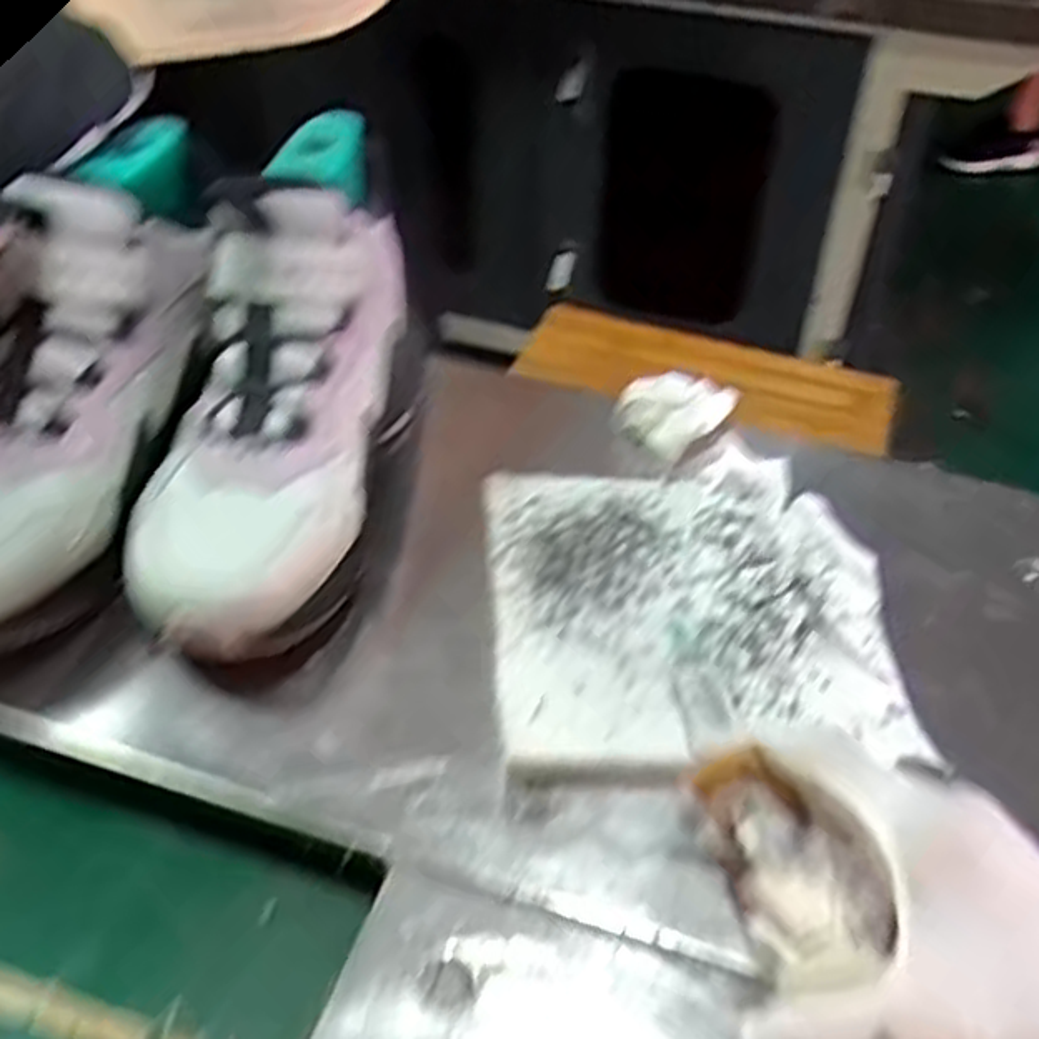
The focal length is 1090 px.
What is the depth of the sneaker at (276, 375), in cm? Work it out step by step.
Opposite edges: (371, 141), (241, 660)
Physical span across the view ≈ 22.4 cm
Span in the image = √((371 − 241)² + (660 − 141)²) = 535 px
Depth = focal length × physical span / span in the image = 1090 × 22.4 / 535 = 45.6 cm
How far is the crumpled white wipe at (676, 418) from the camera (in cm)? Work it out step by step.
Opposite edges: (629, 383), (709, 438)
Physical span across the view ≈ 5.1 cm
Span in the image = √((709 − 629)² + (438 − 383)²) = 97 px
Depth = focal length × physical span / span in the image = 1090 × 5.1 / 97 = 57.3 cm
